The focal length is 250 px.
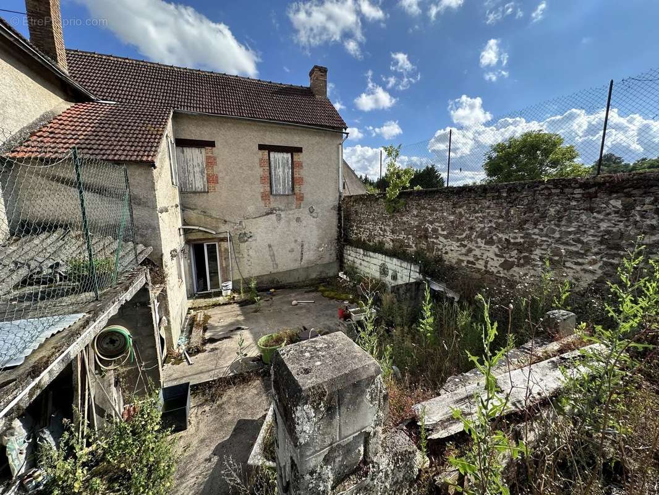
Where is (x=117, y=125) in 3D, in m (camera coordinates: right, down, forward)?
(-4.45, -2.55, 5.20)

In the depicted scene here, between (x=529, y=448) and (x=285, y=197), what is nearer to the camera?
(x=529, y=448)

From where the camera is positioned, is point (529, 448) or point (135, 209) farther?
point (135, 209)

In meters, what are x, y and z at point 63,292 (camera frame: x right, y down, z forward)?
(-2.84, 0.48, 2.65)

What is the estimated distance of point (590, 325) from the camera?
3.69 meters

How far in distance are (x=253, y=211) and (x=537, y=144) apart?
2537 centimetres

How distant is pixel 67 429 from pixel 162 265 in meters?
2.58

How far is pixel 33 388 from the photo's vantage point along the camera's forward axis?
60.7 inches

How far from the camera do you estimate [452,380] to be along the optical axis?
8.97ft

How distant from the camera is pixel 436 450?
1.93 metres

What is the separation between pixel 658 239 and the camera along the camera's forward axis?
342 cm

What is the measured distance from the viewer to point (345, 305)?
24.3ft

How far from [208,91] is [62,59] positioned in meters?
3.63

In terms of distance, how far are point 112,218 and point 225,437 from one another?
151 inches

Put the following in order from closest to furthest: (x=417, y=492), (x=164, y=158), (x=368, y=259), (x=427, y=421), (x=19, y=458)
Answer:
(x=417, y=492) → (x=427, y=421) → (x=19, y=458) → (x=164, y=158) → (x=368, y=259)

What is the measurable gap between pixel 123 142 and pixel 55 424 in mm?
4508

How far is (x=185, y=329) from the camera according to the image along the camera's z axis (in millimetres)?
6477

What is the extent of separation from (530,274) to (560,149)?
23.8 m

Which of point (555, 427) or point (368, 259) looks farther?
point (368, 259)

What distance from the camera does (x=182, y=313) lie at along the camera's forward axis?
21.8 feet

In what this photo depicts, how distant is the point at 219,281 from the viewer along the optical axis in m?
8.87

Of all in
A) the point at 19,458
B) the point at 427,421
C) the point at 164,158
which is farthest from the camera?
the point at 164,158

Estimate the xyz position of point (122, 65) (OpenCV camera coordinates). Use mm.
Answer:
(-7066, -6200, 8477)
